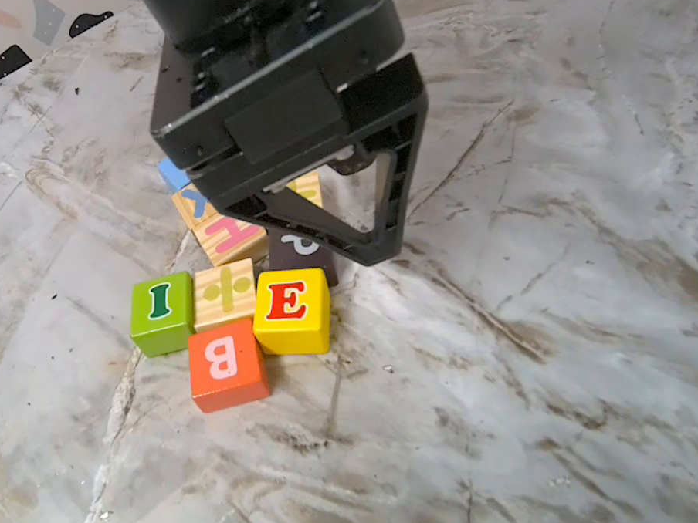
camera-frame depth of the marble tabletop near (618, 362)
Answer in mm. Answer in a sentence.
The estimated depth of the marble tabletop near (618, 362) from the camera is 210 millimetres.
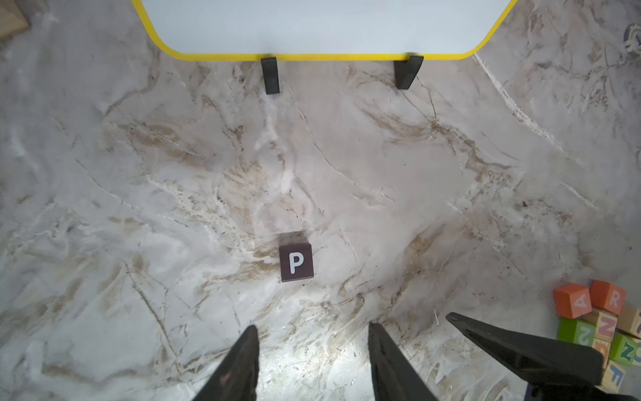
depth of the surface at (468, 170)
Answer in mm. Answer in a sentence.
The estimated depth of the surface at (468, 170) from the camera is 253 millimetres.
